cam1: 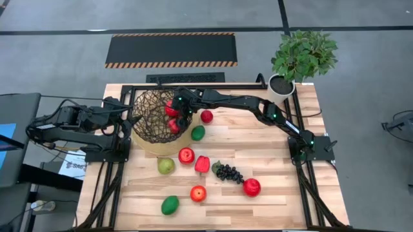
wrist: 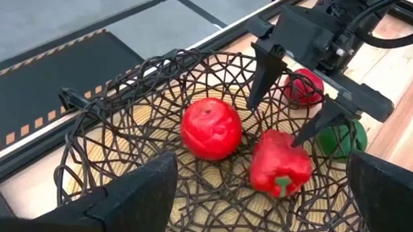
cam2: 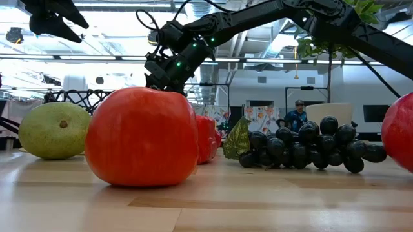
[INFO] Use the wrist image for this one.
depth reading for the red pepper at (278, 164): 31cm
